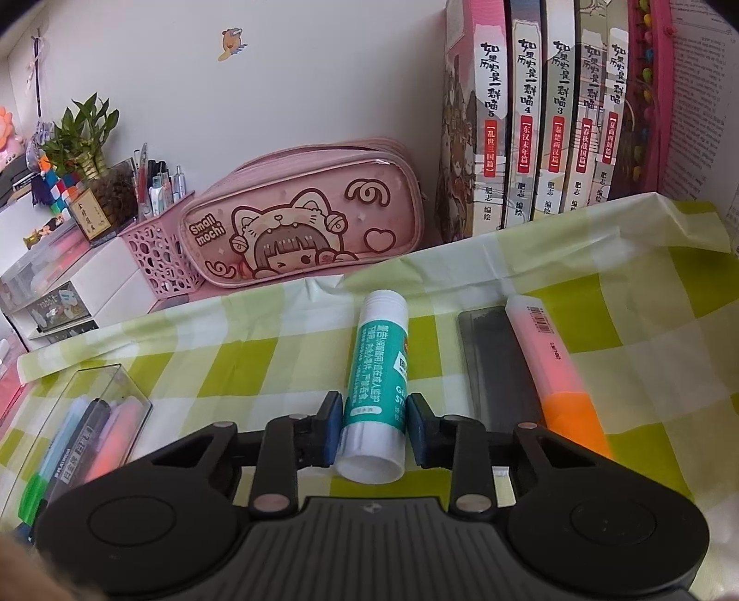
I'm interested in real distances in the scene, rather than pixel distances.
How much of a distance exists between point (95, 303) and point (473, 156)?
1.202 ft

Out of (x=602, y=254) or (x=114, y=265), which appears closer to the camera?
(x=602, y=254)

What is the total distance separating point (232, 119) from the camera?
29.8cm

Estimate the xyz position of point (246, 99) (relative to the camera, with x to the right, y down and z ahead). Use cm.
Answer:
(-12.9, -22.8, 28.5)

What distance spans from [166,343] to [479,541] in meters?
0.309

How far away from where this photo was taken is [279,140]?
12.37 inches

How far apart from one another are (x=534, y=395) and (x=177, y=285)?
37.2 cm

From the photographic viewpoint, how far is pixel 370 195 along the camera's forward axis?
262 millimetres

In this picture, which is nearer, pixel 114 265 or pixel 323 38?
pixel 323 38

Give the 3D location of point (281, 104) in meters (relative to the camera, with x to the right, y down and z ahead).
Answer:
(-0.090, -0.219, 0.289)

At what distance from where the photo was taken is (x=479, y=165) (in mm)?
164

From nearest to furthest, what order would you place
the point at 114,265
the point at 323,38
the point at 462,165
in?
the point at 462,165
the point at 323,38
the point at 114,265

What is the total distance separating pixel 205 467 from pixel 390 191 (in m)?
0.244

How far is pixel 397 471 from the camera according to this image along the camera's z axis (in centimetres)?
11.6

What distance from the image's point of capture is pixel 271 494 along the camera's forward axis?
0.193 ft

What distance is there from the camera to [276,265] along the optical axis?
11.78 inches

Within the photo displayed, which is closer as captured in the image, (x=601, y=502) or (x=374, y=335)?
(x=601, y=502)

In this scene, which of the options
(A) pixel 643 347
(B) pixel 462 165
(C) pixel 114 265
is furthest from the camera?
(C) pixel 114 265

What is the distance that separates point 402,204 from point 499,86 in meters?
0.141

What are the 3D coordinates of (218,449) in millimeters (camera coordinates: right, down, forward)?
(-36, 30, 72)

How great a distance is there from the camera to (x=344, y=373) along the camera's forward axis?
0.205 metres

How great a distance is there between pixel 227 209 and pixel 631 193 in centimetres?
33.9

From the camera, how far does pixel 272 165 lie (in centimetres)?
25.9
